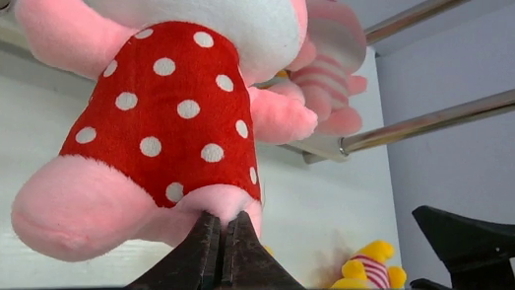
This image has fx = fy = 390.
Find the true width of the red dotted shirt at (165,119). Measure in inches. Approximately 2.7 inches
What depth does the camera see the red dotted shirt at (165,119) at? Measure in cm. Approximately 14.2 centimeters
